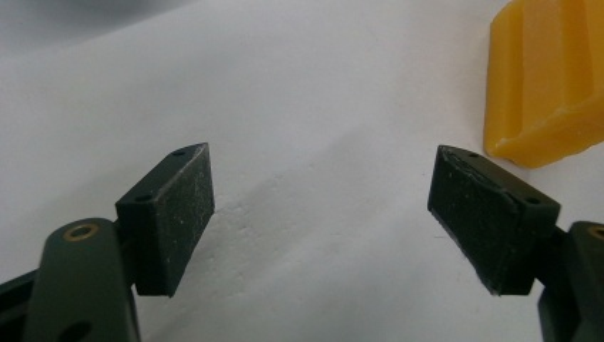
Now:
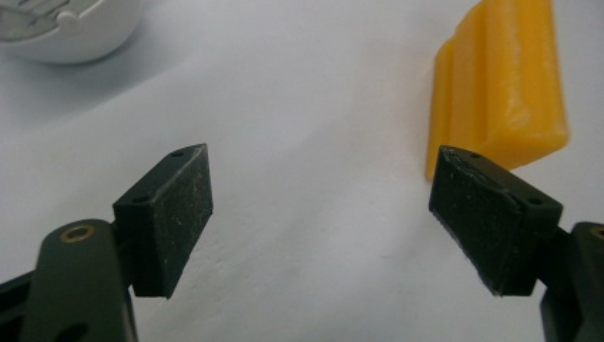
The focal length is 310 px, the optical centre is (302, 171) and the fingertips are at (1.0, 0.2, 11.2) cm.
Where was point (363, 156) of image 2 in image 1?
[414, 121]
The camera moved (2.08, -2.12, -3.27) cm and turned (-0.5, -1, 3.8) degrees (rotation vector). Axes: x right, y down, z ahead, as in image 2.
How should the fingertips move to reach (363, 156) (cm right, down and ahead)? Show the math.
Same point in image 1: (414, 121)
Lens distortion: small
Without the rotation = (414, 121) rotated by (0.5, 1, -3.8) degrees = (417, 110)
Disparity in x = 417 − 363 = 54 px
Pixels from centre = 417 − 302 = 115 px
Depth = (focal length × move right − pixels from centre × move ahead) / disparity = (310 × 2.08 − 115 × (-3.27)) / 54 = (644.8 − (-376.05)) / 54 = 1020.85 / 54 = 18.9 cm
Right of the camera = (x − centre x) × depth / focal length = (363 − 302) × 18.9 / 310 = 3.7 cm
Down from the camera = (y − centre y) × depth / focal length = (156 − 171) × 18.9 / 310 = -0.9 cm
From the fingertips = (right, down, depth) − fingertips = (3.7, -0.9, 18.9) − (1.0, 0.2, 11.2) = (2.7, -1.1, 7.7) cm
Would closing now pinch that exact spot? no
